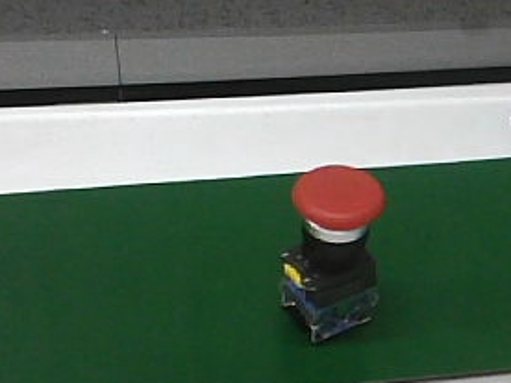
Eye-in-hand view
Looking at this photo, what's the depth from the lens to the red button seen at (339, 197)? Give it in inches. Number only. 14.6
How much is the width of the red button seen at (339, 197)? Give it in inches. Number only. 1.5
